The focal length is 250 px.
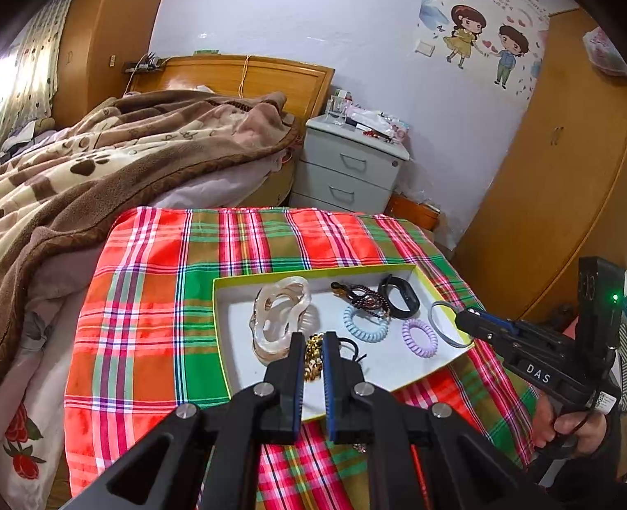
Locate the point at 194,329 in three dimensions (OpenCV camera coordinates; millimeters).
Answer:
(-118, 72, 223)

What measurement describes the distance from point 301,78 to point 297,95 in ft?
0.34

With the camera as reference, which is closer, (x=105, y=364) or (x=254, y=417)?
(x=254, y=417)

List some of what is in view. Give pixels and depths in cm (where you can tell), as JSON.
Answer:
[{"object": "grey nightstand", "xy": [348, 169], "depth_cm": 93.3}, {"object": "wooden wardrobe", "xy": [562, 177]}, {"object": "brown blanket", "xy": [90, 164]}, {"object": "gold chain", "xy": [313, 357]}, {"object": "plaid cloth", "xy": [152, 300], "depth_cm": 23.2}, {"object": "grey ring", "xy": [443, 322]}]

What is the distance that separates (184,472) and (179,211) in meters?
0.38

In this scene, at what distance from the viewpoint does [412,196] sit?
1.17m

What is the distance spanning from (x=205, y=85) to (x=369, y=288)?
1.55 m

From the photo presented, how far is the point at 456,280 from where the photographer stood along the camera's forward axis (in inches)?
16.08

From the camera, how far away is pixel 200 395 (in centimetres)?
17.4

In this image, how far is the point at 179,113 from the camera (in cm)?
82.5

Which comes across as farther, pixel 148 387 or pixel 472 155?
pixel 472 155

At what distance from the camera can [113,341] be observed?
17.9 cm

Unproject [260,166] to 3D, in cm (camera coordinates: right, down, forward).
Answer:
(-15.2, -25.8, 69.4)

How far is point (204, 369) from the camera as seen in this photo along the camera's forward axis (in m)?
0.20

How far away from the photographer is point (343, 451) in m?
0.17

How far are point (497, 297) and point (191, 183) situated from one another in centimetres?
122.0

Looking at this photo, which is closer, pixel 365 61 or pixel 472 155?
pixel 365 61

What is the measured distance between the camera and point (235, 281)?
0.25 meters
